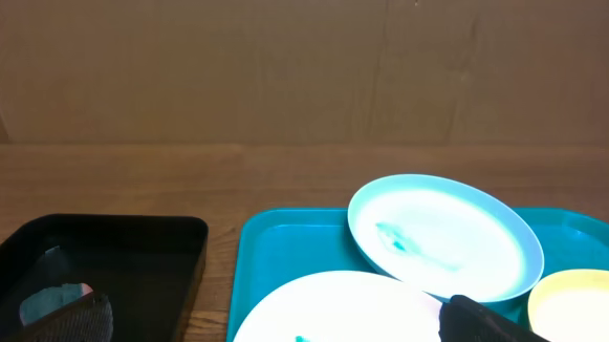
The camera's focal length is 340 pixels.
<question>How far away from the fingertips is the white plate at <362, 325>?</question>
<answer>0.212 m.</answer>
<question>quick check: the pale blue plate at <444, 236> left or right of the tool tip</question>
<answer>Right.</answer>
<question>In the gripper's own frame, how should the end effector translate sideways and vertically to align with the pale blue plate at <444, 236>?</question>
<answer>Right 0.183 m, down 0.137 m.</answer>
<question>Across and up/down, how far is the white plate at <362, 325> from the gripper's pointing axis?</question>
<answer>Right 0.070 m, down 0.151 m.</answer>
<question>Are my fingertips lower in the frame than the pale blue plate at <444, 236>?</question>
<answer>Yes.</answer>
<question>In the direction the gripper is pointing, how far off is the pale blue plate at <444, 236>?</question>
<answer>0.241 m.</answer>
